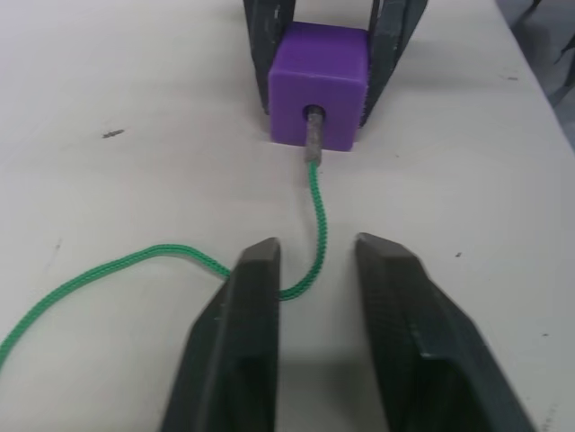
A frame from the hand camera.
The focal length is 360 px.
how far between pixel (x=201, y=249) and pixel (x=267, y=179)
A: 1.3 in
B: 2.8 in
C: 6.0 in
A: 1.3 in
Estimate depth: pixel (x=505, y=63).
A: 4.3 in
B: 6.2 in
B: 6.2 in
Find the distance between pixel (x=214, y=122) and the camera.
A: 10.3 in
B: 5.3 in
B: 5.3 in
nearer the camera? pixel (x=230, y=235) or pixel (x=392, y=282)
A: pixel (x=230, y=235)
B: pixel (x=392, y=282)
B: pixel (x=392, y=282)
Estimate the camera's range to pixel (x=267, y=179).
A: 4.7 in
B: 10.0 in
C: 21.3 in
A: 4.7 in
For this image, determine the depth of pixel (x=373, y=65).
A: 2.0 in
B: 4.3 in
B: 4.3 in
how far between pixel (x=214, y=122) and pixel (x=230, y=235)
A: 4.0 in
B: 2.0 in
B: 2.0 in
